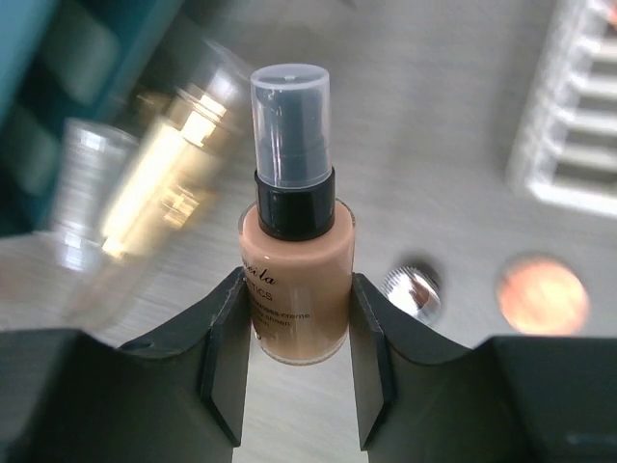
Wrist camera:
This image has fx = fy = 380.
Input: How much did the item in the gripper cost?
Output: The photo doesn't show a price, so I can't tell what it cost.
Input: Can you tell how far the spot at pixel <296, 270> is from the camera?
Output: around 10.5 centimeters
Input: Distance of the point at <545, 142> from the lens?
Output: around 27.7 centimeters
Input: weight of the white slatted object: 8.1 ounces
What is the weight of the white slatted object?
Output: 8.1 ounces
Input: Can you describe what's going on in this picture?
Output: Two dark gripper fingers hold a small peach-coloured bottle with a clear cap and black collar above a grey surface, with a blurry white slatted object, a round orange item, a shiny silver ball-like item and some clear and gold items around it.
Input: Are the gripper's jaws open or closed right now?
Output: They are closed around an object, holding it between them.
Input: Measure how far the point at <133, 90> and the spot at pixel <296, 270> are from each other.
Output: around 29.1 centimeters
